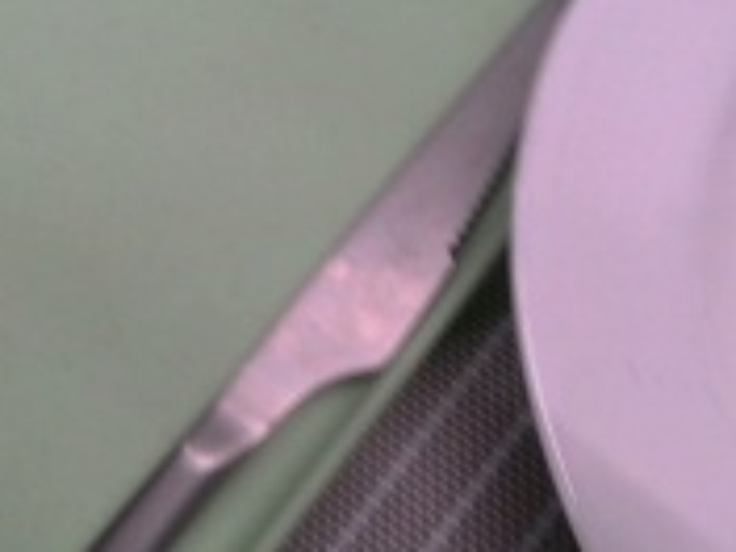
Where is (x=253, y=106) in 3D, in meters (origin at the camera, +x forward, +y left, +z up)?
(0.192, 0.025, 0.036)

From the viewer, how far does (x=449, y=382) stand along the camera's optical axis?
0.171 metres

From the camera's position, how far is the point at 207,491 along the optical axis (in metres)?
0.162

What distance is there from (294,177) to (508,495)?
0.243ft

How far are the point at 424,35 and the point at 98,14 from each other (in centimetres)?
7.3

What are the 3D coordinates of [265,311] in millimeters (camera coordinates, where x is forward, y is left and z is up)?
(175, 20, -7)

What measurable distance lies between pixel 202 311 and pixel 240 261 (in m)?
0.013

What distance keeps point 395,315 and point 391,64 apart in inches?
2.22

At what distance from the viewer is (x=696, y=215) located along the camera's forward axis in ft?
0.505

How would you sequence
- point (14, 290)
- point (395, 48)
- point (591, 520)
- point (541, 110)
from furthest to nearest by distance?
point (395, 48)
point (14, 290)
point (541, 110)
point (591, 520)

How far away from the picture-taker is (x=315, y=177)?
18.6 centimetres

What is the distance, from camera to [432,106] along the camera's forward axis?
0.631 ft

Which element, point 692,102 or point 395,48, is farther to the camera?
point 395,48

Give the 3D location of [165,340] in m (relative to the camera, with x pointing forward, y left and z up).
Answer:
(0.172, 0.039, -0.012)

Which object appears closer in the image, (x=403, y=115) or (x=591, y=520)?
(x=591, y=520)

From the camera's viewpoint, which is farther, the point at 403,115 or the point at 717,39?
the point at 403,115

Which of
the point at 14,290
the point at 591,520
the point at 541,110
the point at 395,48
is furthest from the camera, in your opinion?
the point at 395,48

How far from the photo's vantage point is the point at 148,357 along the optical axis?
171mm

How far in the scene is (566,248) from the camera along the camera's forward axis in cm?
14.6

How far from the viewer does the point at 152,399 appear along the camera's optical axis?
0.550 feet

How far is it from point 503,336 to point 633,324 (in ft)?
0.112

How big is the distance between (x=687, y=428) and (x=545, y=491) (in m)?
0.034

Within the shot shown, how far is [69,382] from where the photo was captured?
168 mm
